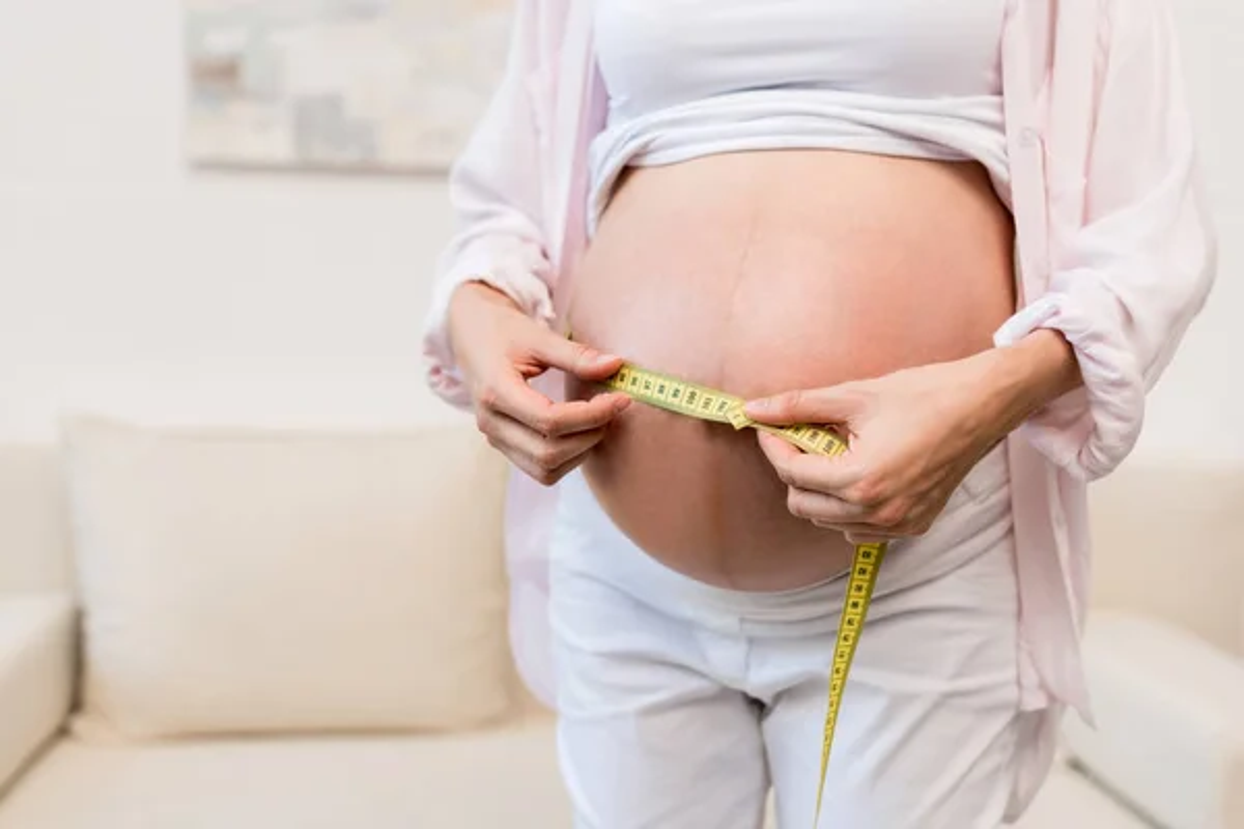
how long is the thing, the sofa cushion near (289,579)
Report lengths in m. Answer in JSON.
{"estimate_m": 0.56}
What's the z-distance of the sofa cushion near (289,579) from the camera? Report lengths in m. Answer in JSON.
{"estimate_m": 2.55}
